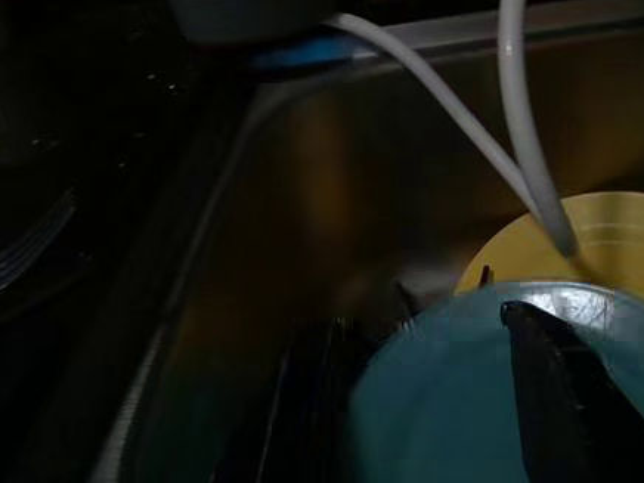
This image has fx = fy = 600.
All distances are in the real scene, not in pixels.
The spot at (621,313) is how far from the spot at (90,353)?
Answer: 158 mm
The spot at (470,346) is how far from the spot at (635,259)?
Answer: 305 mm
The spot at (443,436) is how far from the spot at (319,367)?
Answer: 36 mm
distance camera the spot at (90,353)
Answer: 196 mm
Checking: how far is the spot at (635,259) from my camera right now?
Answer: 367 mm
